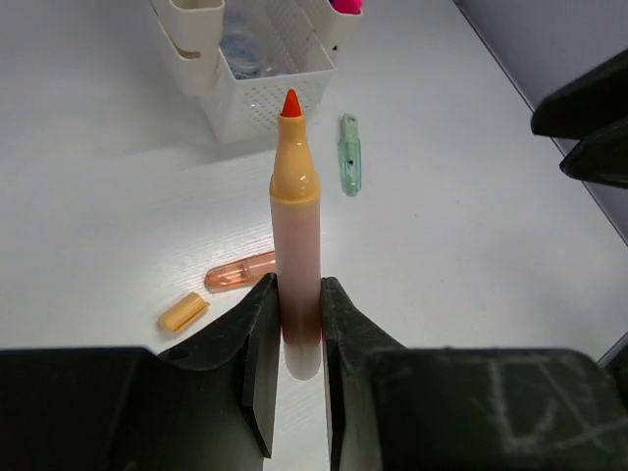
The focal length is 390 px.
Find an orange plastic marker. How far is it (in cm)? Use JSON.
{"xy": [295, 186], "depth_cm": 10.3}
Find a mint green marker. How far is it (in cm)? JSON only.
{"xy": [349, 151], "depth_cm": 49.6}
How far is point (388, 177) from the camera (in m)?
0.515
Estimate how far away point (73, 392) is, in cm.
3.3
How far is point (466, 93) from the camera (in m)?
0.658
